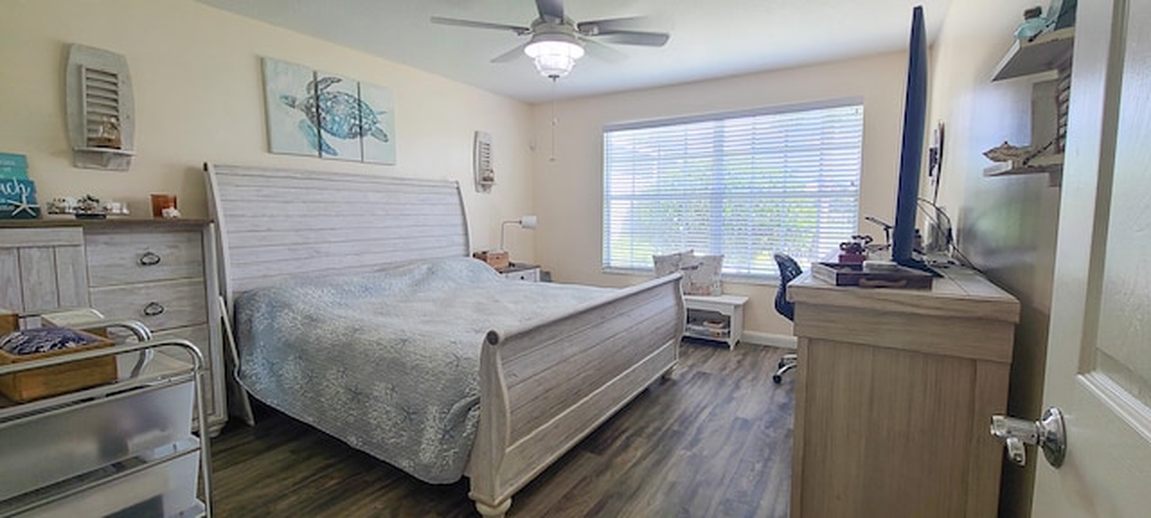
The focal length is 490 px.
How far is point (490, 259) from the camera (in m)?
4.590
